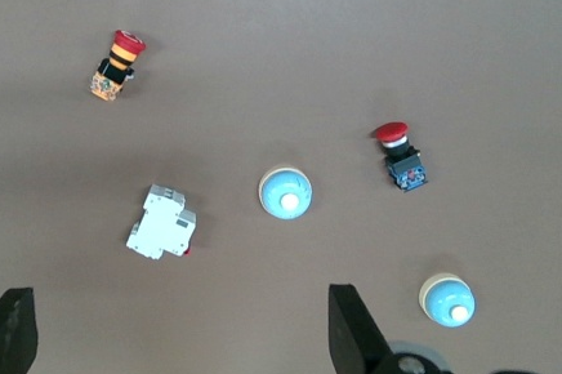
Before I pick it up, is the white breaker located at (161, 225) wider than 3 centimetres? Yes
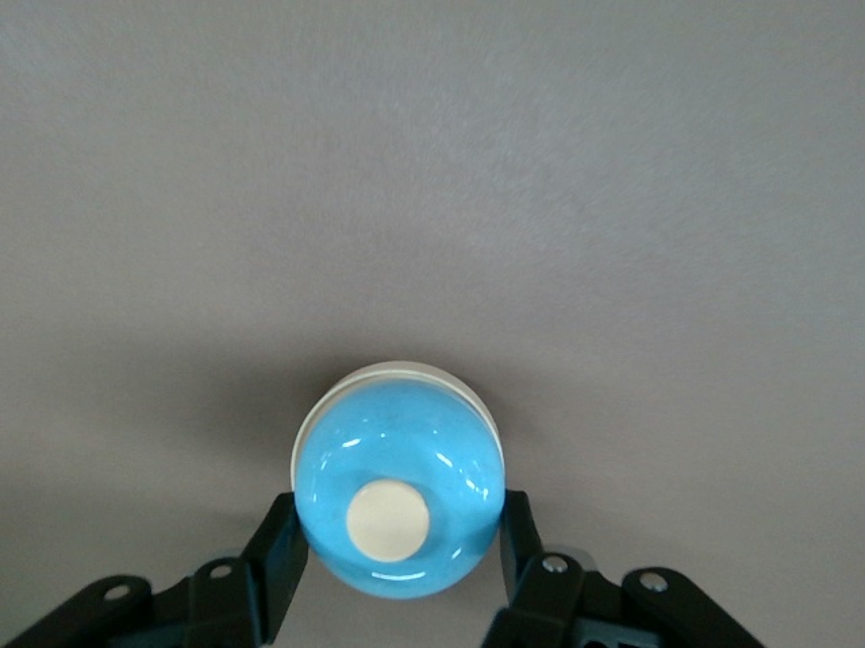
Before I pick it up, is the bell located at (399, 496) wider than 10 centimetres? No
